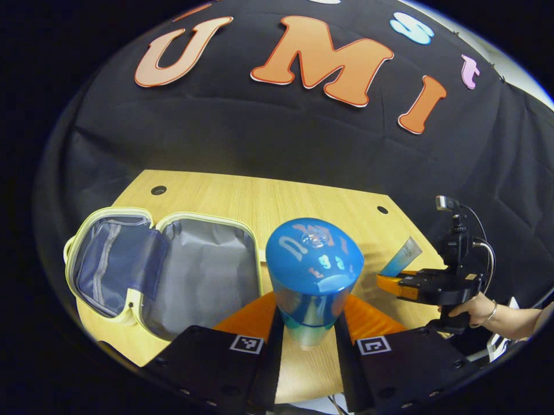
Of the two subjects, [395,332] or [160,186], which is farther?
[160,186]

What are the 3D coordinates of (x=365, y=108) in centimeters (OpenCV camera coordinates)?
(26.9, -37.5, 47.3)

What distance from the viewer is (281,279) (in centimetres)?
6.8

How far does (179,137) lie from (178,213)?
0.334m

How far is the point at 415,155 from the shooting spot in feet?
2.003

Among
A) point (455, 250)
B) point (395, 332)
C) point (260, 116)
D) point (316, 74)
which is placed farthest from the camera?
point (260, 116)

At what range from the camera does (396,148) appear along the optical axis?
0.593 metres

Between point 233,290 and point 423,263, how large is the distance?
625 mm

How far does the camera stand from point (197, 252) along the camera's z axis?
0.402 m

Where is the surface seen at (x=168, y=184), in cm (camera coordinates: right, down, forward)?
(-40.8, -9.6, 60.2)

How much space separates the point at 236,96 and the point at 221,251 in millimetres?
486

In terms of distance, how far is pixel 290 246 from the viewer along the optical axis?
0.247ft

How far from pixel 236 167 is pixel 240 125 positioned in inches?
7.43

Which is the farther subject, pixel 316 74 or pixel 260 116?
pixel 260 116

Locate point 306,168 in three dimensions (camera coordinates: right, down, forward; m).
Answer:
(0.108, -0.170, 0.686)

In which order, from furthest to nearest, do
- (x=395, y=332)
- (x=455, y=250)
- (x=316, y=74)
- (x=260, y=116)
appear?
(x=260, y=116) > (x=316, y=74) > (x=455, y=250) > (x=395, y=332)

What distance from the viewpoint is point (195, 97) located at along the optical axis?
1.409ft

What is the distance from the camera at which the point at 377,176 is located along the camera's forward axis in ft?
2.317

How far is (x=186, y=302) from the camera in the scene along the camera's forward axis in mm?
292

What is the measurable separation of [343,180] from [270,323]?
722mm

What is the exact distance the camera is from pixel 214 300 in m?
0.314

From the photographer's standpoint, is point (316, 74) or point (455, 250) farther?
point (316, 74)

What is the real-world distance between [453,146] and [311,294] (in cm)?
103.9
